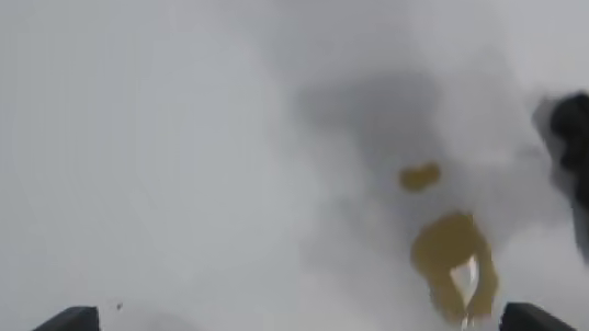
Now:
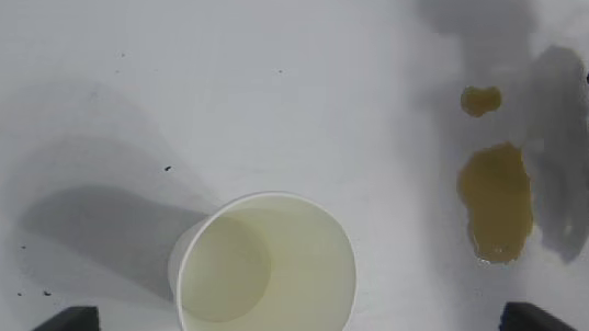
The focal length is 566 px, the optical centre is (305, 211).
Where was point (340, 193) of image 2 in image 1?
[297, 295]
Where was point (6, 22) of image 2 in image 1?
out of view
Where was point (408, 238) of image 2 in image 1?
[373, 322]
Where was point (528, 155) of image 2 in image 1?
[479, 214]
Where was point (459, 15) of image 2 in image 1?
[382, 103]
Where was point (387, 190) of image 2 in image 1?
[343, 281]
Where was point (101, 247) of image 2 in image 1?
out of view
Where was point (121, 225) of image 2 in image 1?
out of view
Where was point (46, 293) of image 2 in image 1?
out of view
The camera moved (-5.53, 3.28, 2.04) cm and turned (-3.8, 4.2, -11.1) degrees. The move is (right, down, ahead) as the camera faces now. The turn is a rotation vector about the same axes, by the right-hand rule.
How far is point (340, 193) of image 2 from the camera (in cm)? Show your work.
In image 1: (297, 295)
Lens distortion: small
Without the rotation = (297, 295) rotated by (3.8, -4.2, 11.1) degrees = (243, 250)
Disparity in x = 243 - 340 = -97 px
Pixels from centre = 243 - 305 = -62 px
Depth = (focal length · move right - pixels from centre · move ahead) / disparity = (566 · (-5.53) - (-62) · 2.04) / (-97) = (-3129.98 - (-126.48)) / (-97) = -3003.5 / (-97) = 31.0 cm
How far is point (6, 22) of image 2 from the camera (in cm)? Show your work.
In image 1: out of view, so can't triangulate
Depth by eye ≈ 24.3 cm
